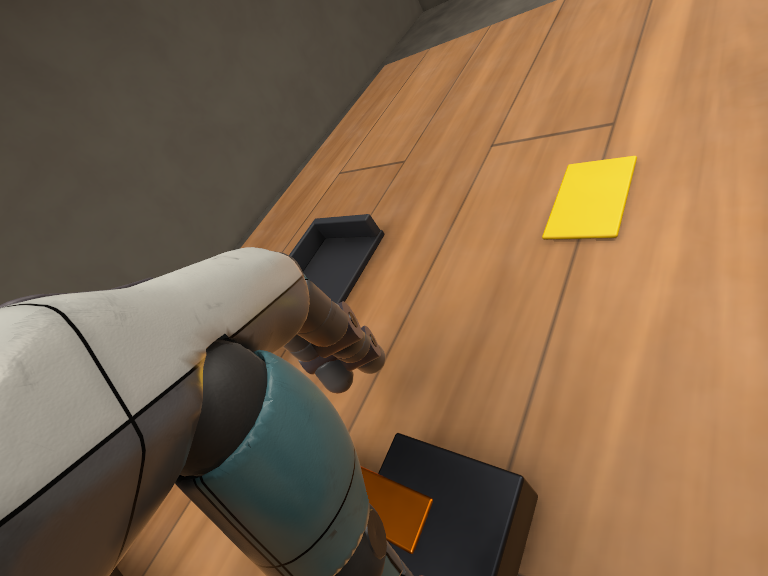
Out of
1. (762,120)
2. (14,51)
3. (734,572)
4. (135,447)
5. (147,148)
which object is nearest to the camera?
(135,447)

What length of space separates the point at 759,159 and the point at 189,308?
367 mm

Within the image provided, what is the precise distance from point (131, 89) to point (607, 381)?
2612 millimetres

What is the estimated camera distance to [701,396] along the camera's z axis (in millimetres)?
215

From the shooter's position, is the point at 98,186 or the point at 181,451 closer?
the point at 181,451

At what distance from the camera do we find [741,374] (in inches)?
8.36

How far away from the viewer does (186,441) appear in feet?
0.262

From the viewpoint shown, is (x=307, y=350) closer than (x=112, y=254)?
Yes

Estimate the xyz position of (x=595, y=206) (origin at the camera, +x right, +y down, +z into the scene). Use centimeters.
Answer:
(16.4, -6.3, 32.6)

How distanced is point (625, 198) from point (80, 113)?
245.4 centimetres

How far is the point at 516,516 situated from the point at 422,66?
725 mm

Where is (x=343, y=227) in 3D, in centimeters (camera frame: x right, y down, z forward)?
(-4.4, -6.6, 45.7)

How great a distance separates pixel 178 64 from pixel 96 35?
1.274 ft

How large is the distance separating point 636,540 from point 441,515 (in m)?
0.088

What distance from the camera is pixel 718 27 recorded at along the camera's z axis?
39.8cm

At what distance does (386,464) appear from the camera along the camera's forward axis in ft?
0.800

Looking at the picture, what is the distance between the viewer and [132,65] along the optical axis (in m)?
2.152

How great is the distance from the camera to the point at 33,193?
1.878m

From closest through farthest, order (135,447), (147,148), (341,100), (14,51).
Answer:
1. (135,447)
2. (14,51)
3. (147,148)
4. (341,100)

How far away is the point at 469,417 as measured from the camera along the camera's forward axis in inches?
10.64

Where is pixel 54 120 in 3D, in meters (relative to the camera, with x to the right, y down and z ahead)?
(-1.505, -0.765, 1.922)

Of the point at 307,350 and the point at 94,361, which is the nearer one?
the point at 94,361

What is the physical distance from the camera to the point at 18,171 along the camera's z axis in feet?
6.021
